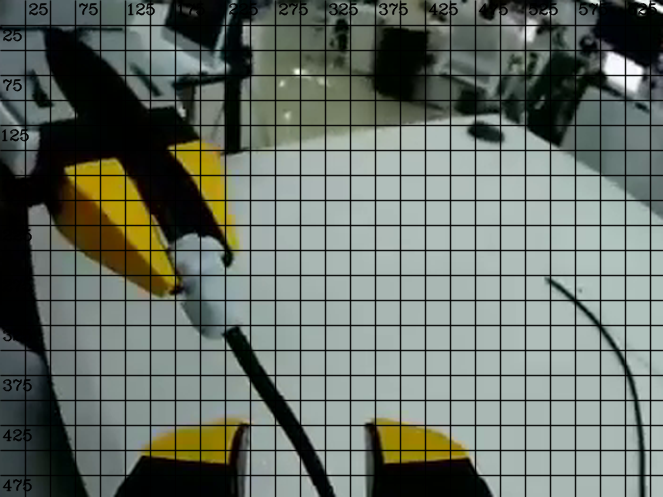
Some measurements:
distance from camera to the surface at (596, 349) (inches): 15.9
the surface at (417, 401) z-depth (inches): 12.9
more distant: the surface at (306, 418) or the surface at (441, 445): surface at (306, 418)
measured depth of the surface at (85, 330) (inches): 12.5
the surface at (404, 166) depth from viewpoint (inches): 26.9
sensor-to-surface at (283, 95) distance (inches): 126.4
